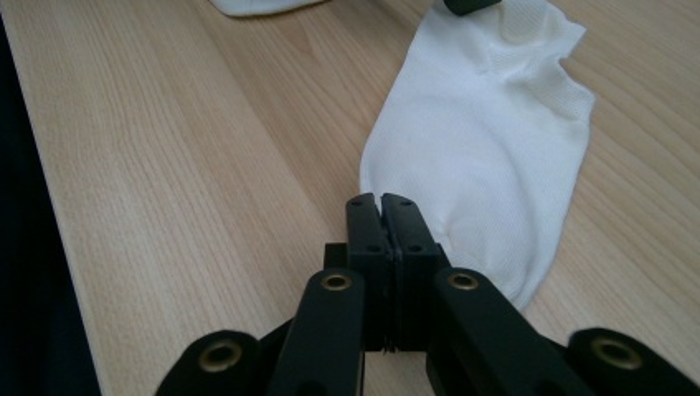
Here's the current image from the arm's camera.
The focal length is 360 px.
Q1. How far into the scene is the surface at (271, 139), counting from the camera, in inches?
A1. The range from the camera to the surface at (271, 139) is 6 in.

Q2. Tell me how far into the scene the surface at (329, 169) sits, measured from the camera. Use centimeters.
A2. The surface at (329, 169) sits 14 cm from the camera.

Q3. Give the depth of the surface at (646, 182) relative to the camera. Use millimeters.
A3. The distance between the lens and the surface at (646, 182) is 152 mm.

